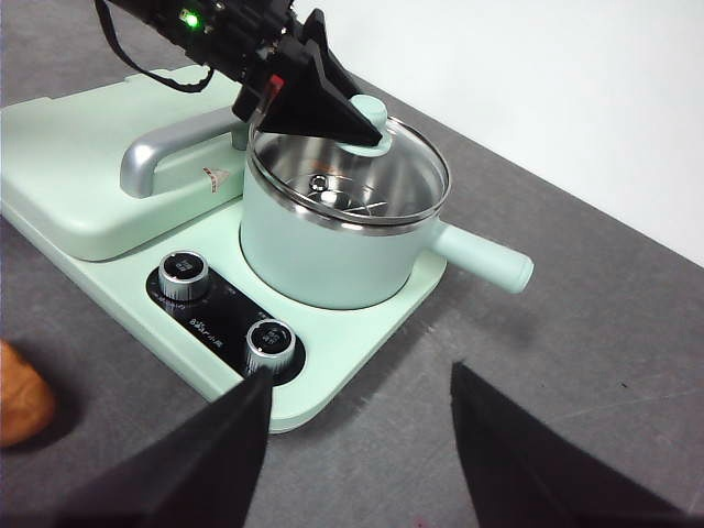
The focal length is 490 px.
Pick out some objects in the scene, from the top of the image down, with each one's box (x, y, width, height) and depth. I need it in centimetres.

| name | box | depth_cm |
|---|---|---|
| mint green saucepan | [240, 96, 294, 213] | 32.8 |
| orange-brown round object | [0, 341, 56, 106] | 30.3 |

